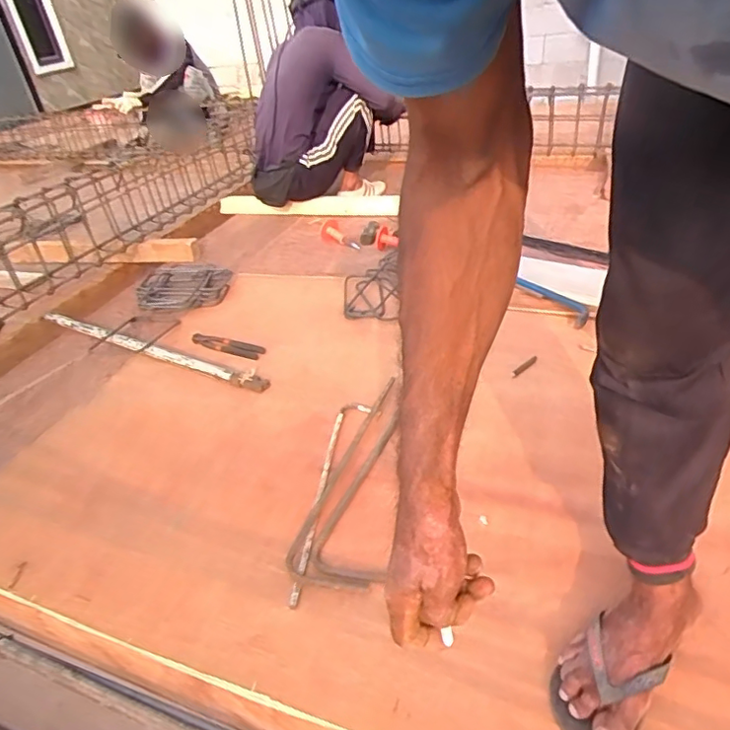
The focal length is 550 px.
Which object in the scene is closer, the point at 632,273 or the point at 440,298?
the point at 440,298

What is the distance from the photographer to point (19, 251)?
175.2 cm

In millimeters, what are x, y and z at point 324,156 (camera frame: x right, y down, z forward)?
(-165, -842, 2228)

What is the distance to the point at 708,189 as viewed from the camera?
45.4 cm

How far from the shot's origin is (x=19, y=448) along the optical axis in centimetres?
111.9

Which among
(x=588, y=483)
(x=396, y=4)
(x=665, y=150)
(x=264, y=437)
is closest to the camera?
(x=396, y=4)

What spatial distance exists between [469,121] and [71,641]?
93.1cm

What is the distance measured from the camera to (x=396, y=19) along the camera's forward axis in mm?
251

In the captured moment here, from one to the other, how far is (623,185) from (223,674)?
73.0 centimetres

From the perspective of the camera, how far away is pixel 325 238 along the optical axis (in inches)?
80.66

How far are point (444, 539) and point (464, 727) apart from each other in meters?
0.38

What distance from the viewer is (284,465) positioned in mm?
1024

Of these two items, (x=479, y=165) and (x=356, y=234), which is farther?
(x=356, y=234)

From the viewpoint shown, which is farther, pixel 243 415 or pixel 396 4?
pixel 243 415

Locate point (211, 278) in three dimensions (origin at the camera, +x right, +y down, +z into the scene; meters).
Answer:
(-0.488, -0.275, 1.758)

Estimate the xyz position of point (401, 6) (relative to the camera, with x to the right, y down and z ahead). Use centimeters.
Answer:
(1.6, -16.0, 24.6)

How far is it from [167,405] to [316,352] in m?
0.38

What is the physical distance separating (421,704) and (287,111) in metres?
2.08

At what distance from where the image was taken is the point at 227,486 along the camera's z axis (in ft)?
3.28

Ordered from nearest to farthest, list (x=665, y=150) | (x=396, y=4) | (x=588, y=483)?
(x=396, y=4)
(x=665, y=150)
(x=588, y=483)

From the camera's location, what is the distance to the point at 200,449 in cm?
109.2

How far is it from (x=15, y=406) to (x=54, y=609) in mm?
589

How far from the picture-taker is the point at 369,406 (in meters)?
1.17
